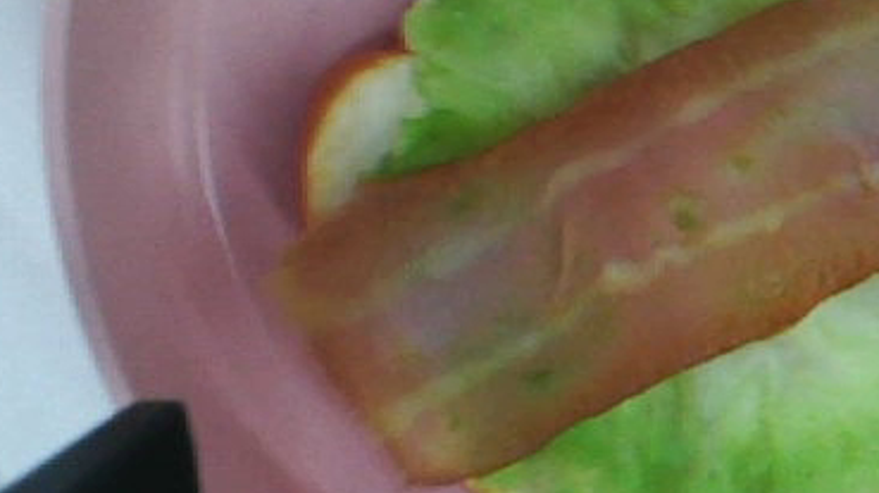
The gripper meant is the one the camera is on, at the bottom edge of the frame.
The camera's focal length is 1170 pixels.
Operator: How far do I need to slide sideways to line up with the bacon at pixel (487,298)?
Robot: left: 1.6 centimetres
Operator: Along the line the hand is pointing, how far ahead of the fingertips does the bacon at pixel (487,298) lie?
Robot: 4.5 centimetres
